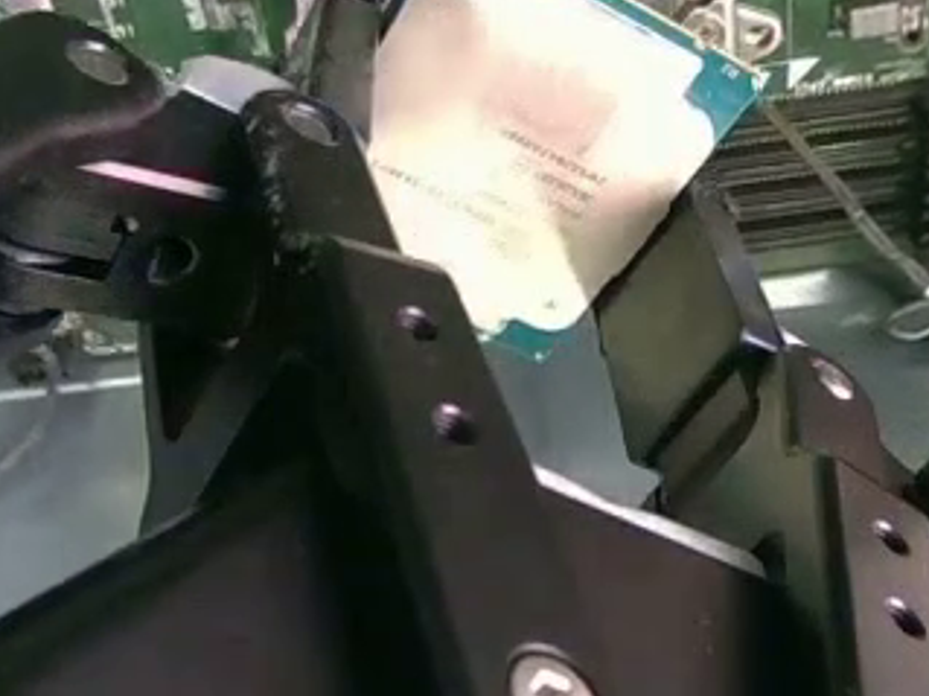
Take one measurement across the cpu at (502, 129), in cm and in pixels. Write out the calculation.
Physical span ≈ 4.3 cm
Endpoints: (376, 50), (657, 226)
Span in the image = √((657 − 376)² + (226 − 50)²) = 332 px
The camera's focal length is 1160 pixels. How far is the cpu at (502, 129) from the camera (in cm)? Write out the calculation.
Depth = focal length × physical span / span in the image = 1160 × 4.3 / 332 = 15.0 cm
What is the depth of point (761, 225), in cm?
26.6
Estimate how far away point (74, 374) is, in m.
0.29
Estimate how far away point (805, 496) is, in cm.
9.8
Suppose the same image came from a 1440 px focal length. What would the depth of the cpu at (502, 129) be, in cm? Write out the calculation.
Depth = focal length × physical span / span in the image = 1440 × 4.3 / 332 = 18.7 cm
